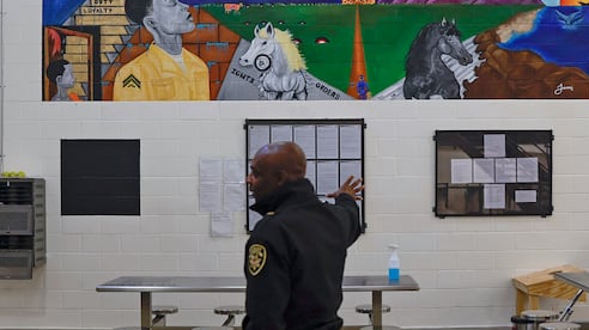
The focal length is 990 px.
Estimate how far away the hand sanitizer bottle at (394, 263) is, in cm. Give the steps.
Edges: (394, 244), (394, 282)
Physical span ≈ 25.4 cm
Span in the image = 282 - 244 = 38 px
Depth = focal length · physical span / span in the image = 990 · 25.4 / 38 = 661.7 cm
